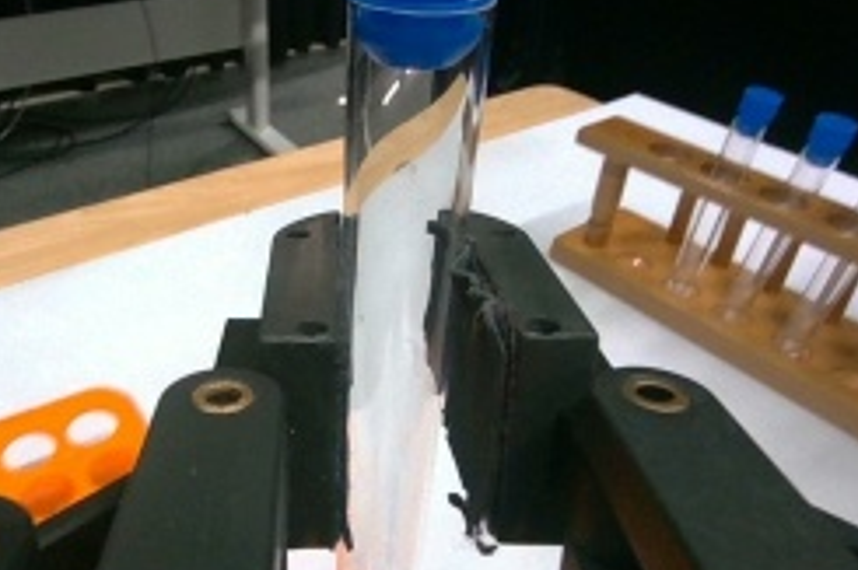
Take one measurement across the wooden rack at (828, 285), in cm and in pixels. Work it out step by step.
Physical size: about 8.9 cm
Edge pixels: (785, 393), (857, 215)
Apparent size = sqrt((857 - 785)^2 + (393 - 215)^2) = 192 px
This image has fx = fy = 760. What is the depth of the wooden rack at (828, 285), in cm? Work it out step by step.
Depth = focal length * physical size / apparent size = 760 * 8.9 / 192 = 35.2 cm
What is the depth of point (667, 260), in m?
0.433
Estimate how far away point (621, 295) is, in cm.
42.3
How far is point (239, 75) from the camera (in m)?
2.401
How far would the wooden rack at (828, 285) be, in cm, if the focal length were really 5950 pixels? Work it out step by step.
Depth = focal length * physical size / apparent size = 5950 * 8.9 / 192 = 275.8 cm
